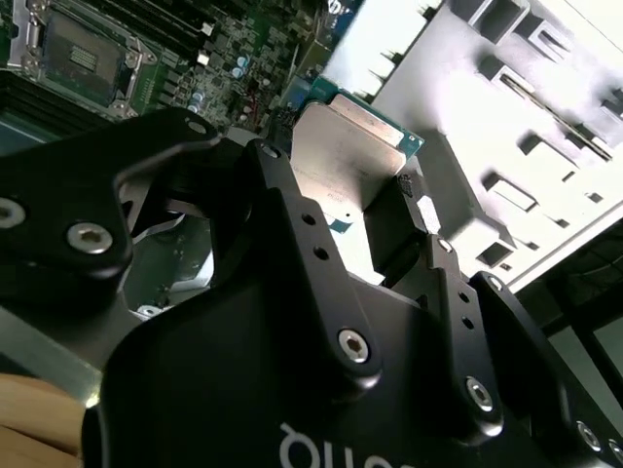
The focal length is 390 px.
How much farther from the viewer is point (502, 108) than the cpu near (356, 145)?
193 millimeters.
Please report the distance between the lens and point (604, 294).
1582 millimeters.
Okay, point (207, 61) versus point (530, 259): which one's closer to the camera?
Point (207, 61).
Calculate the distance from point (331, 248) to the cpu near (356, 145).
70 millimeters.
